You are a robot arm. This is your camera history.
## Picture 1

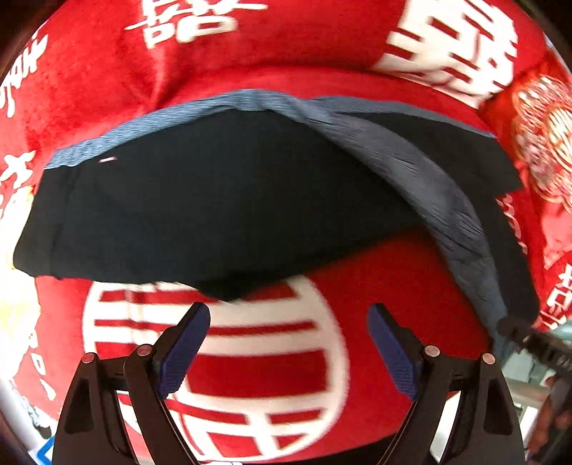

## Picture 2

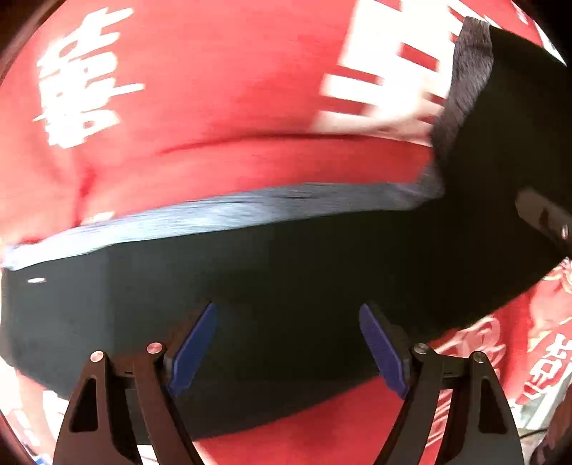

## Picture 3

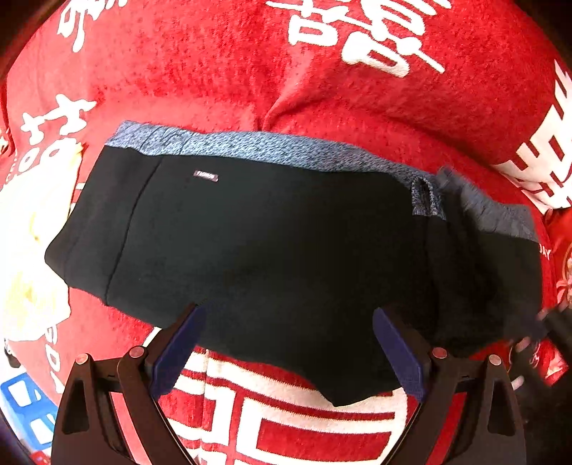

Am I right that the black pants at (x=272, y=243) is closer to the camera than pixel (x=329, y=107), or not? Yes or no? yes
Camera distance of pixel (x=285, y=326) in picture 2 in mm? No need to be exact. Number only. 162
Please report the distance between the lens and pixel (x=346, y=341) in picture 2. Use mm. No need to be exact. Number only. 162
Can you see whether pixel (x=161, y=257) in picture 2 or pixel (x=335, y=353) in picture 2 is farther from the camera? pixel (x=161, y=257) in picture 2
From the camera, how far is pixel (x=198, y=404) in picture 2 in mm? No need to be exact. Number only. 144
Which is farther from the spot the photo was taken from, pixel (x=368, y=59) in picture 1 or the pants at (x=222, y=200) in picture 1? pixel (x=368, y=59) in picture 1
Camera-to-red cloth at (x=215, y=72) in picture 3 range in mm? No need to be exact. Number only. 189
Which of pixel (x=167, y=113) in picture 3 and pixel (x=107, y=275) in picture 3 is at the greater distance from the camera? pixel (x=167, y=113) in picture 3
